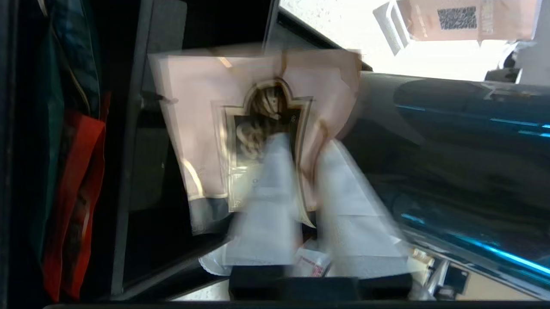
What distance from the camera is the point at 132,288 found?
12.5 centimetres

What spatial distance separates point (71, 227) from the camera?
106 mm

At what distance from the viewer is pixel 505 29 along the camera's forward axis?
1.165ft

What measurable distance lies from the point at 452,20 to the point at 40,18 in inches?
18.72

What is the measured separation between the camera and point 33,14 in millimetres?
89

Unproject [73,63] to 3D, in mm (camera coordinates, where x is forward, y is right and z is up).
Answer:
(98, -70, 32)

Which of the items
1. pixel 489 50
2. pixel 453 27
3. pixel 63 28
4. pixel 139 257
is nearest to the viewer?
pixel 63 28

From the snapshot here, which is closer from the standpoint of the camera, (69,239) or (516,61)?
(69,239)

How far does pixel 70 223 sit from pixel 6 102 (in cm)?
4.7

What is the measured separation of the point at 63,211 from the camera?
0.344ft

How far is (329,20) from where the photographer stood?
0.34 meters

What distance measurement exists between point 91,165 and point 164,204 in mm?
110

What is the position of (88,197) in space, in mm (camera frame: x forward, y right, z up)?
(105, -70, -16)

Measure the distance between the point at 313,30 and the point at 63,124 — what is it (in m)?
0.26

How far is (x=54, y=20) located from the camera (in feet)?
0.31

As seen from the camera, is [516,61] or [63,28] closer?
[63,28]

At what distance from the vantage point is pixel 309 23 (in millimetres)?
306
